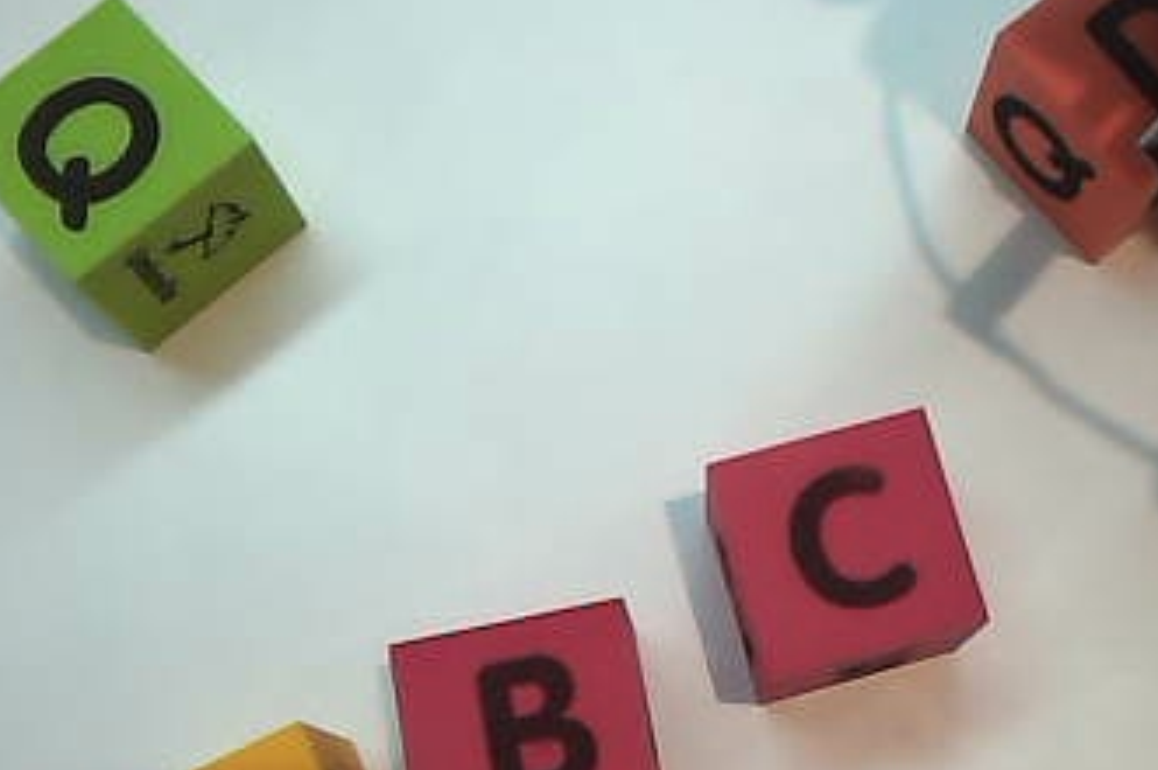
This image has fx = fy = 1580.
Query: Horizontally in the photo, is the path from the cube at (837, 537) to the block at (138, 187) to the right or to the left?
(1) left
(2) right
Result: (1)
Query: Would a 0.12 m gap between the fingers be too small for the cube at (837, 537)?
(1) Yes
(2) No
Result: (2)
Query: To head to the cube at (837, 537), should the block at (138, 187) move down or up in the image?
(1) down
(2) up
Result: (1)
